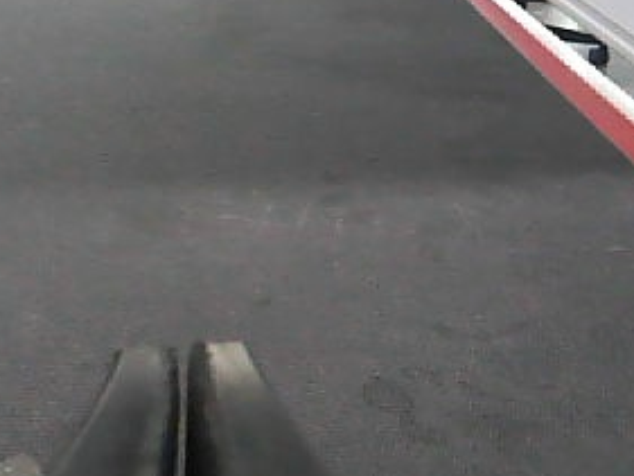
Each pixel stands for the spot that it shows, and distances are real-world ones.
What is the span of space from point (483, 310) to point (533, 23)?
0.520 meters

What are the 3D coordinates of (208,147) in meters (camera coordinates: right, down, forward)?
(-0.066, -0.055, 0.682)

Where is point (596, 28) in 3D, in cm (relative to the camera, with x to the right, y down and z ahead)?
(21.1, -16.1, 87.2)

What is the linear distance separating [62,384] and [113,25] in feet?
1.736

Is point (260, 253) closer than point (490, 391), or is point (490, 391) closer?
point (490, 391)

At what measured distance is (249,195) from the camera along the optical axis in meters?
0.621

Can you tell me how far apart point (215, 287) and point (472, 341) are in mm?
119

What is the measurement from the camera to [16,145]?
66.8cm

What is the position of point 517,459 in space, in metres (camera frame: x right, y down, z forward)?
(0.071, 0.079, 0.425)

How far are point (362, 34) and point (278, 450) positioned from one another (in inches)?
32.89

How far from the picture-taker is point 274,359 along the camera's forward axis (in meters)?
0.474

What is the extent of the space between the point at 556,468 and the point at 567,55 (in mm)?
528

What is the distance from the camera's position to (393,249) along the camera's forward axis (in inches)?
22.52

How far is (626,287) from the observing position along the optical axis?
550 millimetres

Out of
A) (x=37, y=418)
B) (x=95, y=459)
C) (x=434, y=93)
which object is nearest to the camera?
(x=95, y=459)

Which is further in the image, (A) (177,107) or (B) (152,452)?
(A) (177,107)

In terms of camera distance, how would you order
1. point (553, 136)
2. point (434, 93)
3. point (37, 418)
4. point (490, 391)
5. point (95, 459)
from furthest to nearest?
1. point (434, 93)
2. point (553, 136)
3. point (490, 391)
4. point (37, 418)
5. point (95, 459)

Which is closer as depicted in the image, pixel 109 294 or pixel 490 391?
pixel 490 391

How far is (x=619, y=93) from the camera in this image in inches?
31.92

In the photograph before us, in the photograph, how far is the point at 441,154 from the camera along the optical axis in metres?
0.690

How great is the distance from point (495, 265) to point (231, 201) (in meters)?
0.146

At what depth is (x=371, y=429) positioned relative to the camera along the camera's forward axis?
1.424 feet

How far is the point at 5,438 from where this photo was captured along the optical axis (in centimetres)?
41.2
